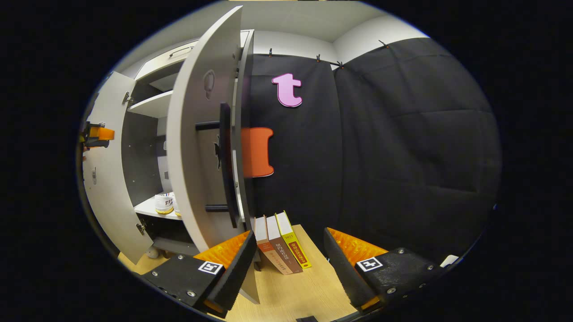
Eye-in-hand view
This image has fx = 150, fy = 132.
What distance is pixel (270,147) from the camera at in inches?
32.1 inches
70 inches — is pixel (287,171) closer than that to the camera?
yes
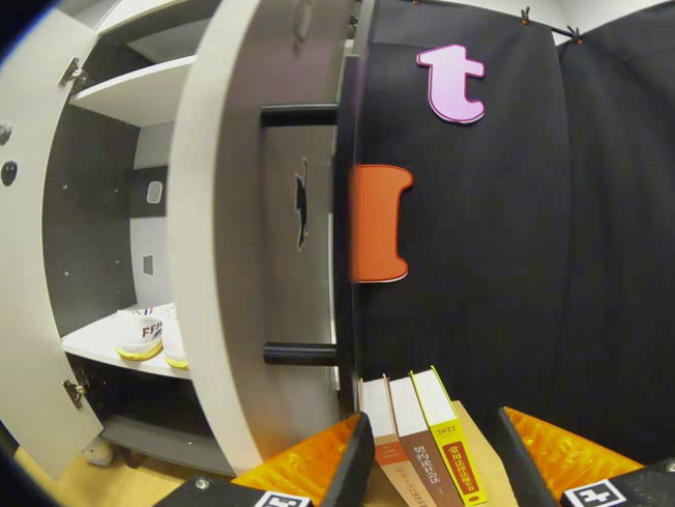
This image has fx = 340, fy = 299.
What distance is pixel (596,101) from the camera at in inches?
25.8 inches
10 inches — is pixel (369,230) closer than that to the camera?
no
